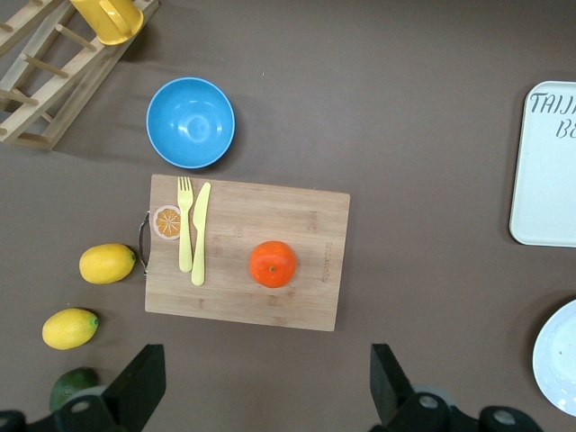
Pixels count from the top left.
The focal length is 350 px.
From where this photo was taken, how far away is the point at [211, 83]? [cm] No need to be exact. Around 56 cm.
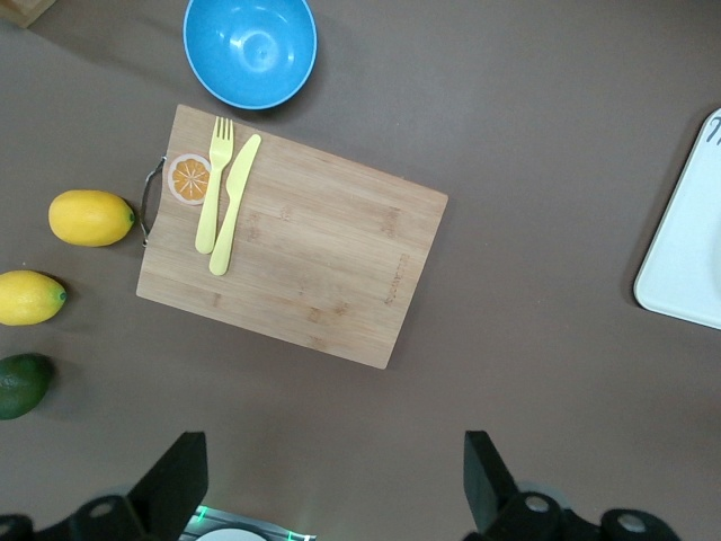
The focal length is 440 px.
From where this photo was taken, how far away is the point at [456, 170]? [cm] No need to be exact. Around 52 cm.
